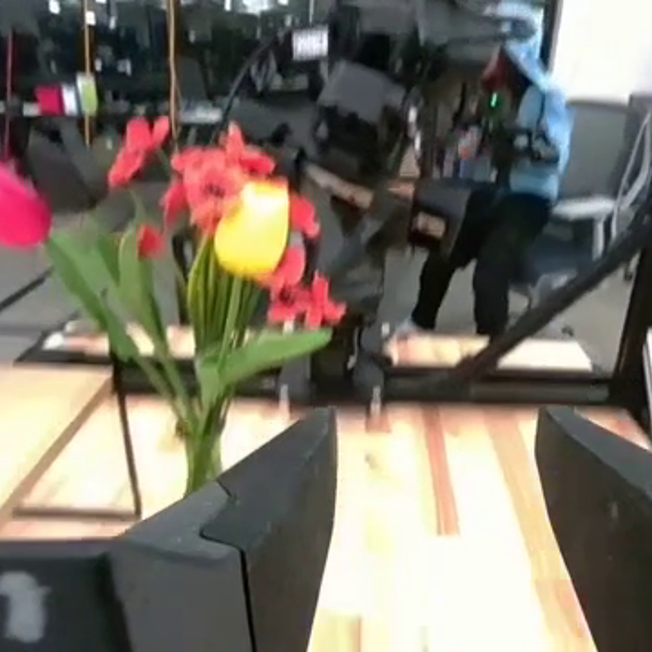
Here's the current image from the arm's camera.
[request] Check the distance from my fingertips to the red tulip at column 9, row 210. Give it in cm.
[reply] 29.2
